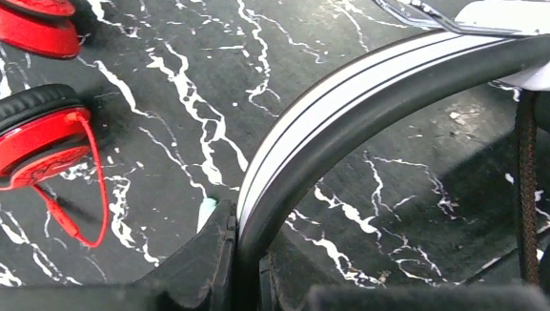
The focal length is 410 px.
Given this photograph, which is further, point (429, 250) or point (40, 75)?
point (40, 75)

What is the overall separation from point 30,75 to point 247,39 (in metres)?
0.196

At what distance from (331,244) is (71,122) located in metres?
0.211

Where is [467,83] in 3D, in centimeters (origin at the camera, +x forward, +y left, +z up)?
(9.0, -4.1, 1.5)

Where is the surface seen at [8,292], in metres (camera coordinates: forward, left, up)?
(0.032, 0.022, -0.011)

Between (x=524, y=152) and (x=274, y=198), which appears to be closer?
(x=274, y=198)

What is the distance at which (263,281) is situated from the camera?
0.081m

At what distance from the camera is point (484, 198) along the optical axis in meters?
0.286

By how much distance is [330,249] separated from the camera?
1.047 ft

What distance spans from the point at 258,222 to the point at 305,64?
0.691 feet

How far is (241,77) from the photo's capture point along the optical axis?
0.992 ft

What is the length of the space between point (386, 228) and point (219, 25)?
0.628 ft

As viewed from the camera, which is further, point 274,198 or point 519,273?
point 519,273

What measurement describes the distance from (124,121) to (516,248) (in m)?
0.307

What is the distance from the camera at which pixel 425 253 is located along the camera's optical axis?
0.996 ft

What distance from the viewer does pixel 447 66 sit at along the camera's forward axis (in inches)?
3.55

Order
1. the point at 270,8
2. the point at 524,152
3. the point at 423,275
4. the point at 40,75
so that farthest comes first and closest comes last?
the point at 40,75 > the point at 423,275 > the point at 270,8 > the point at 524,152

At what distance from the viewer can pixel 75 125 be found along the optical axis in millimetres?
290

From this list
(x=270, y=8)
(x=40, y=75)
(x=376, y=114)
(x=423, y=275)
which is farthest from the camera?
(x=40, y=75)

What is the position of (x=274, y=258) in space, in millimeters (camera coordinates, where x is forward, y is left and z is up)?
(91, 0, -23)

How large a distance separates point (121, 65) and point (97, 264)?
186mm

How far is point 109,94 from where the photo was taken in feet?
1.080

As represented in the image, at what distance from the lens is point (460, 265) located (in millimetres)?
301
